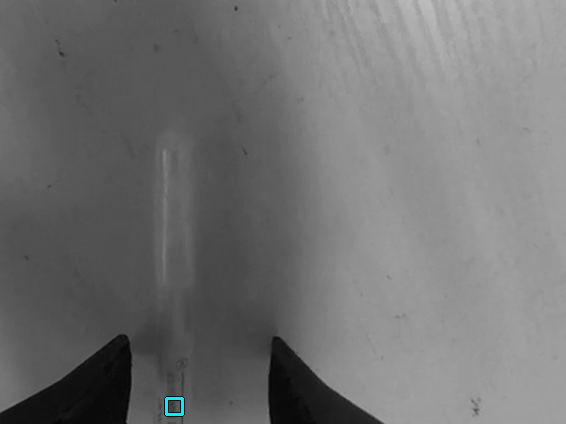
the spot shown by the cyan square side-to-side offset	0.8 centimetres to the left
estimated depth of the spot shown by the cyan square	16.3 centimetres
